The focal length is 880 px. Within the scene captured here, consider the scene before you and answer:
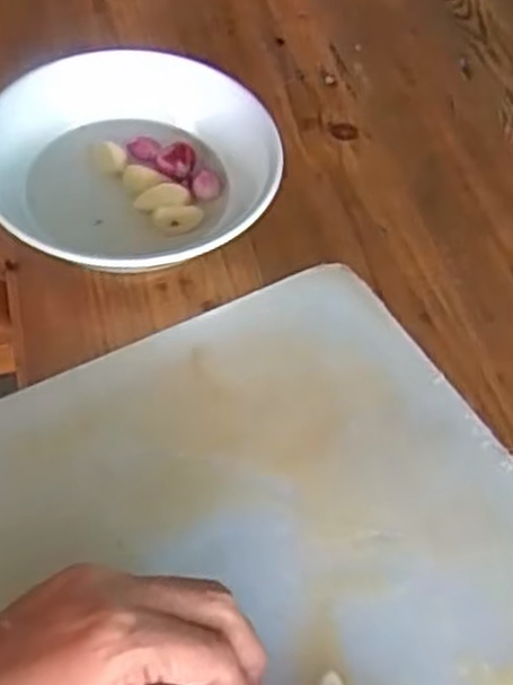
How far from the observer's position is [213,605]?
31.8 centimetres

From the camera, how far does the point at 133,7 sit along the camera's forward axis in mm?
619

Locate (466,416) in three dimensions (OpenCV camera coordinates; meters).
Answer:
(0.094, 0.032, 0.427)

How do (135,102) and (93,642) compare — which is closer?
(93,642)

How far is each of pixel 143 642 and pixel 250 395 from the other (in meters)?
0.155

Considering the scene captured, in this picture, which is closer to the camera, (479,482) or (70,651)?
(70,651)

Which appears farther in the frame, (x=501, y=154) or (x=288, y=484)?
(x=501, y=154)

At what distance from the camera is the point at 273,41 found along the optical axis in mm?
602

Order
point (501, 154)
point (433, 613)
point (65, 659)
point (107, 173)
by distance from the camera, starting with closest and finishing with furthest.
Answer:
1. point (65, 659)
2. point (433, 613)
3. point (107, 173)
4. point (501, 154)

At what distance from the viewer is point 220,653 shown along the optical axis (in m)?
0.310

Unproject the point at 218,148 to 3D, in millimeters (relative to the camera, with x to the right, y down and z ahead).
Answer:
(-22, -110, 491)

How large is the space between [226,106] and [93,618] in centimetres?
29.7

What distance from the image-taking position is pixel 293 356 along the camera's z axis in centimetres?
43.7

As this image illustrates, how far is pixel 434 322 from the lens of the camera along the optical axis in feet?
1.571

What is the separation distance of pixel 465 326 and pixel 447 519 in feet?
0.385

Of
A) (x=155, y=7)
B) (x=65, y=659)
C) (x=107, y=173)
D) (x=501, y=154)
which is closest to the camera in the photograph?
(x=65, y=659)

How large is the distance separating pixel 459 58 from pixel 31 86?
0.299m

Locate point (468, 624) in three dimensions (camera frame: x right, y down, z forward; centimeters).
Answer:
(8.2, 11.0, 37.7)

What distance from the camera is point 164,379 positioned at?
1.380ft

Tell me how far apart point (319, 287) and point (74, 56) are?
0.626 ft

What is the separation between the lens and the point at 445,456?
0.415m

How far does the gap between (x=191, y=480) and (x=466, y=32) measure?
1.304ft

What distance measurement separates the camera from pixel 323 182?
0.525 metres
